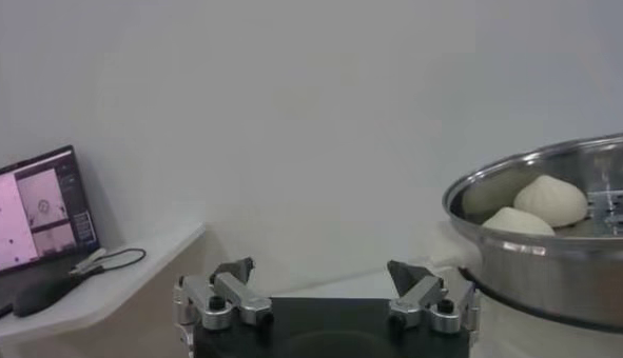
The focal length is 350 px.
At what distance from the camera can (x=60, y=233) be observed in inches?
30.44

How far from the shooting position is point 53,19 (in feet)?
2.41

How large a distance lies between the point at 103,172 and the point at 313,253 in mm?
515

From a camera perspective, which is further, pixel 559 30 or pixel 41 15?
pixel 41 15

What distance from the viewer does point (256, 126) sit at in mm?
724

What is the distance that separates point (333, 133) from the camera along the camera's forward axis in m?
0.71

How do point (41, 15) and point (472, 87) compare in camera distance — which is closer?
point (472, 87)

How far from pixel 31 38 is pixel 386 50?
2.511 ft

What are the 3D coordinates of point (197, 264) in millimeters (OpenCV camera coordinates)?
(-267, 201, 807)

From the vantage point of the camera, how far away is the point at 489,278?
309 mm

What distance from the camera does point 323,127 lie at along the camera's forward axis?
0.71 meters

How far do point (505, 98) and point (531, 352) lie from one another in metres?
0.47

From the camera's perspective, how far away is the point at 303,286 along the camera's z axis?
2.566ft

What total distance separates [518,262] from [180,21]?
2.360 feet

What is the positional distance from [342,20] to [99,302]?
2.017ft

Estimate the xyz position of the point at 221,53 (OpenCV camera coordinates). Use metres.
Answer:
(-0.183, -0.256, 0.704)

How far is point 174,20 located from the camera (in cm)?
70.2

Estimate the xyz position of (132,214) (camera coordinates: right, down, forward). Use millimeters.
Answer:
(-418, 82, 800)

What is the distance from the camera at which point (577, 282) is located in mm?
244

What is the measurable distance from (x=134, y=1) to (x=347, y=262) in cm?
70.6
